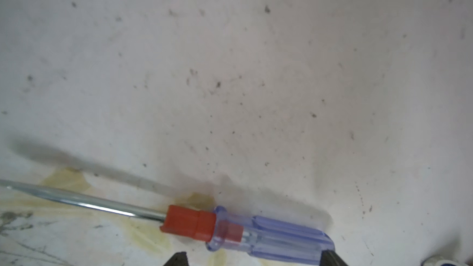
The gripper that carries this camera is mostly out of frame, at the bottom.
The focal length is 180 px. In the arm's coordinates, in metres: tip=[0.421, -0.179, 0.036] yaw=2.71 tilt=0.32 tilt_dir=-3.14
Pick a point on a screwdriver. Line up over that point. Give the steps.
Screwdriver: at (267, 237)
Where the gripper would land: (252, 256)
Gap right in the picture ~ 0.008 m
Gap up in the picture ~ 0.012 m
Picture right, in the arm's axes = (cos(yaw), sin(yaw)) = (cos(2.71), sin(2.71)) = (-0.908, 0.418)
Picture up, in the arm's axes = (-sin(yaw), cos(yaw)) = (-0.418, -0.908)
Move = gap right * picture right + gap up * picture up = 0.008 * (-0.908, 0.418) + 0.012 * (-0.418, -0.908) = (-0.012, -0.008) m
Goal = tip + move = (0.421, -0.179) + (-0.012, -0.008) = (0.409, -0.187) m
Distance to move = sqrt((-0.012)**2 + (-0.008)**2) = 0.014 m
Lined up already (within 0.02 m)? 0.014 < 0.02, so yes
